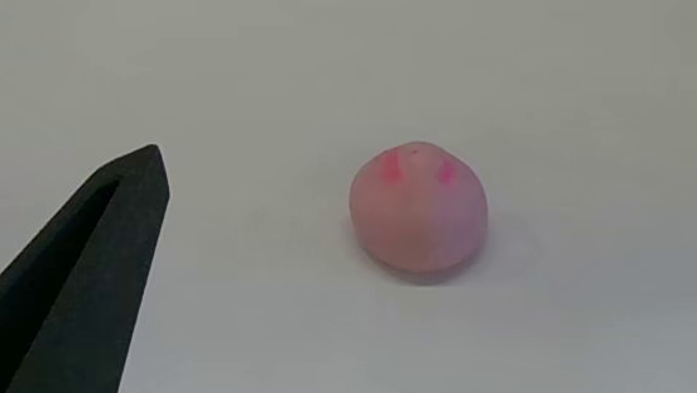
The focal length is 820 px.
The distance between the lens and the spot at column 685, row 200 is 0.391 m.
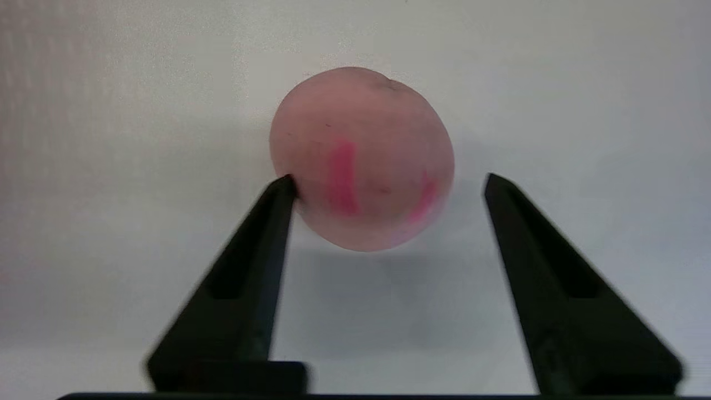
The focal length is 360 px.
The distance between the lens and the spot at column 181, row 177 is 0.158 m.
